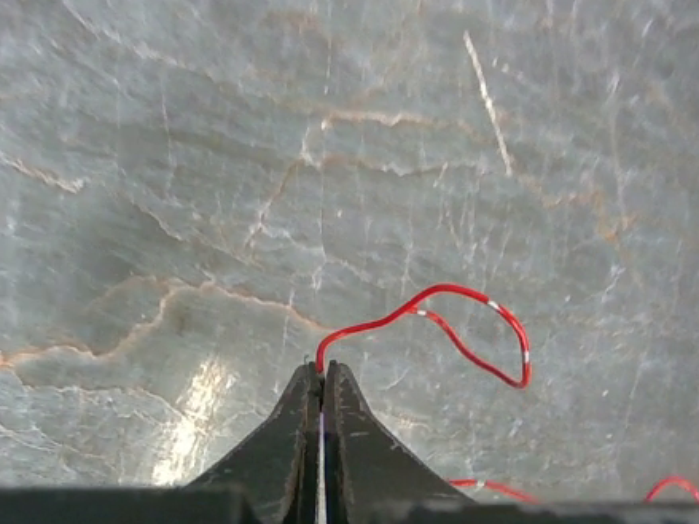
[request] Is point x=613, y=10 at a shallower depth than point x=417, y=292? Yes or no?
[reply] No
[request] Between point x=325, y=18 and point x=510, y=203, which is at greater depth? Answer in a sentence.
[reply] Point x=510, y=203 is deeper.
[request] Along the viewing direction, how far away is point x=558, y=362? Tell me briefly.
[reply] About 33.0 centimeters.
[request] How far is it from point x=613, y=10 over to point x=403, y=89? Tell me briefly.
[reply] Around 14.5 centimeters.
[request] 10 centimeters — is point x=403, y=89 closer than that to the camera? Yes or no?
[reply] No
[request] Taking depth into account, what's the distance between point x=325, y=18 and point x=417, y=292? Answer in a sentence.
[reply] I'd say 12.3 centimeters.
